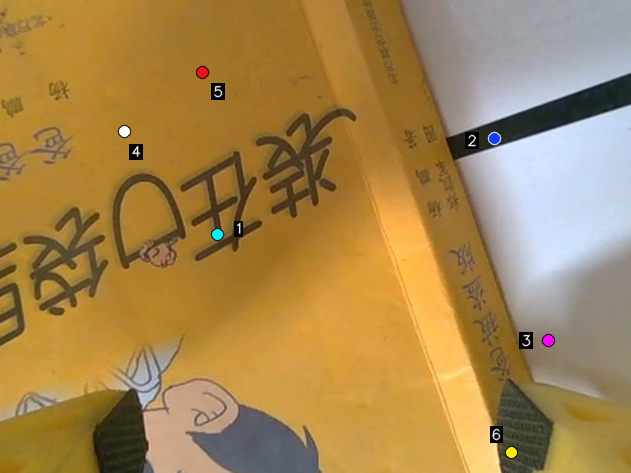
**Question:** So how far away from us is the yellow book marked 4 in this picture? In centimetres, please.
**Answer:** 11.2 cm

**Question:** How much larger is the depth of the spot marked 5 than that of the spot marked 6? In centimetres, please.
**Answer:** 2.2 cm

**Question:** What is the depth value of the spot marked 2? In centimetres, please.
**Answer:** 9.5 cm

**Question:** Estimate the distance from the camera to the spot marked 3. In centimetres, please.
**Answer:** 9.9 cm

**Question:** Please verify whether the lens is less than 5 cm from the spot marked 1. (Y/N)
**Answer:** N

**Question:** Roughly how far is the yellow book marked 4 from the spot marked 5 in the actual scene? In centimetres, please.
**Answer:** 1.8 cm

